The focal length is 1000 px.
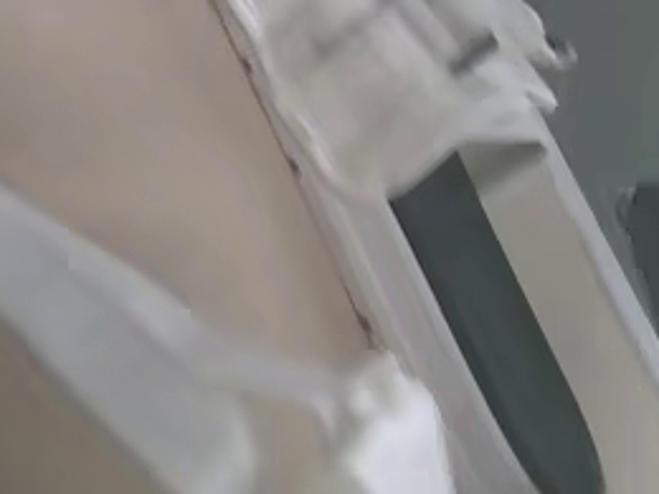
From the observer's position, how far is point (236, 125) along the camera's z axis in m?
0.248

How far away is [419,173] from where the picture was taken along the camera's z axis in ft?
0.872

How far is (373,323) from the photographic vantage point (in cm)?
26.6

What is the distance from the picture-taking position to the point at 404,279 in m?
0.263

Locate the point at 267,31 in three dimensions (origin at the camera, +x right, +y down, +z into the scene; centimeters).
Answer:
(-1.7, -5.8, 26.6)

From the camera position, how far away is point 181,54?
0.236m

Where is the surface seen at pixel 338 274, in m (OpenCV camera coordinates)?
(0.002, 0.007, 0.266)

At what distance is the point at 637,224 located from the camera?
102 mm

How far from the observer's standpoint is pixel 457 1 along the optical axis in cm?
27.1

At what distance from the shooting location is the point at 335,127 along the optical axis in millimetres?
266

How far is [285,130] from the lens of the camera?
0.870 ft
